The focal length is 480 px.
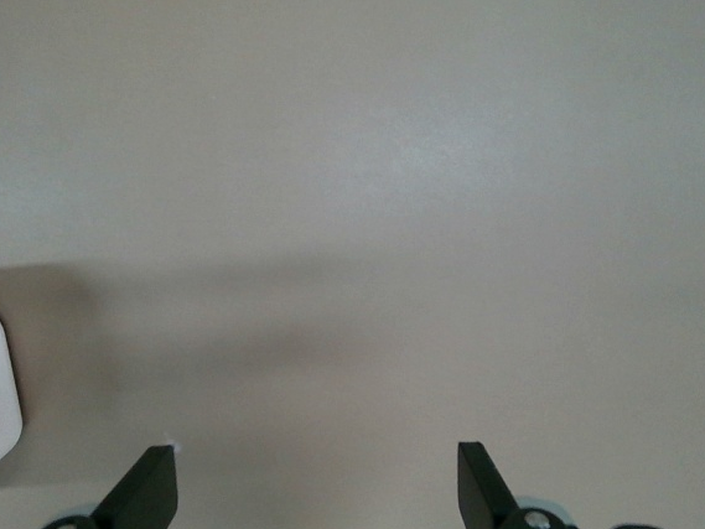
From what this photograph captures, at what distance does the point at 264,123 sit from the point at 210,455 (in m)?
0.409

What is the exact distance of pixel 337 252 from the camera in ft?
1.833

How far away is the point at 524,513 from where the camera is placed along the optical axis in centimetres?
10.7

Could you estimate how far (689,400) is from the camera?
582 mm

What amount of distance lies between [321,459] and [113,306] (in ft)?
1.033

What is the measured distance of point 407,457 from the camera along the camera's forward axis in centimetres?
59.2

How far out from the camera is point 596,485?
1.957ft

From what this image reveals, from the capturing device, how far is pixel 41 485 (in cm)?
59.7

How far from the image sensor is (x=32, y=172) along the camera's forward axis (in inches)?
21.53

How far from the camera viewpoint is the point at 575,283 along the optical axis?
563mm

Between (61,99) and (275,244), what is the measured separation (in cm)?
28.9

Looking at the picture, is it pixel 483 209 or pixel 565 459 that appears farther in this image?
pixel 565 459

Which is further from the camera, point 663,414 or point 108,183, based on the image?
point 663,414

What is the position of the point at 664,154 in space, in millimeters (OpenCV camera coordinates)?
(353, -125, 544)

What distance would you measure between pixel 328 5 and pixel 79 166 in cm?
33.3

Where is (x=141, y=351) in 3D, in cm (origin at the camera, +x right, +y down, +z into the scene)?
(-25.6, 10.5, 57.4)

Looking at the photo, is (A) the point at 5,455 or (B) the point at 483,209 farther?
(A) the point at 5,455

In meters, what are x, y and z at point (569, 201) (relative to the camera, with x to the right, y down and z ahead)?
(0.248, -0.072, 0.551)

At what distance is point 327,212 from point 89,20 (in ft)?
1.094

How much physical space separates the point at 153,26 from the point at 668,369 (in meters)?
0.718

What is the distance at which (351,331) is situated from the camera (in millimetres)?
571
